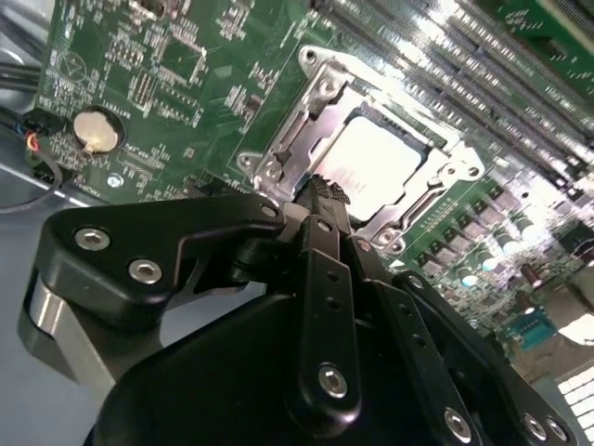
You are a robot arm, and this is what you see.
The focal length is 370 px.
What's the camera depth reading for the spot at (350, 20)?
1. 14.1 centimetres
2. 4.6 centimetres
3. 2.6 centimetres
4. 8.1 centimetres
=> 1
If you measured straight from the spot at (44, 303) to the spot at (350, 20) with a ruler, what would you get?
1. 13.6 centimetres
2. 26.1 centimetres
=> 1
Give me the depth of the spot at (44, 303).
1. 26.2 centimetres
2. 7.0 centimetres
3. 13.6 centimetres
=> 2
